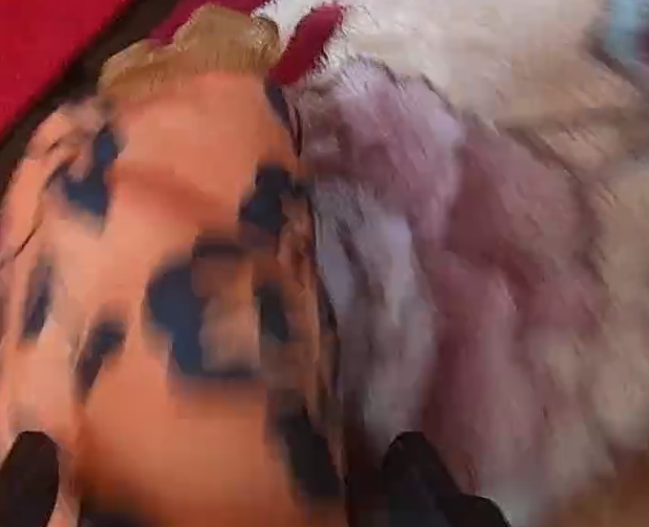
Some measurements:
### Depth to the spot at [215, 221], please. In mm, please. No need to be exact.
114 millimeters.

### Find the distance between the cloth at [195, 334] and the camera. In mm, please. No need to be exact.
104 millimeters.

### For the spot at [245, 409] and the spot at [17, 132], whose distance to the camera is larger?
The spot at [17, 132].

